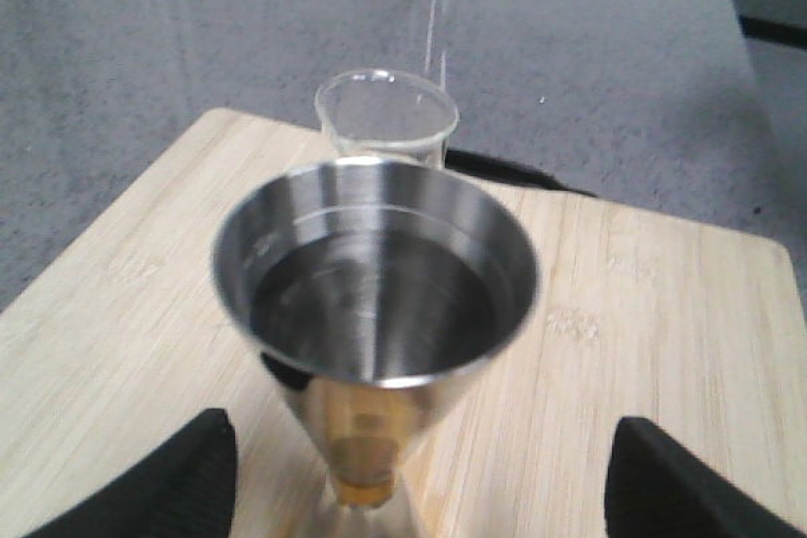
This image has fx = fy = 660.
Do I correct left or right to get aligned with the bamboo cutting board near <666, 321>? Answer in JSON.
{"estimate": "right"}
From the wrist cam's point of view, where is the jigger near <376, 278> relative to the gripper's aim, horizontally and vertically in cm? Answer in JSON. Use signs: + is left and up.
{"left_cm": 0.8, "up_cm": 3.1}
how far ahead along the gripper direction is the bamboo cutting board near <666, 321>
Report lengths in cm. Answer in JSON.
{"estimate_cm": 13.2}
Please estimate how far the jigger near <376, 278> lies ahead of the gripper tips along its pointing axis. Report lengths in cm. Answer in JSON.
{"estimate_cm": 0.9}
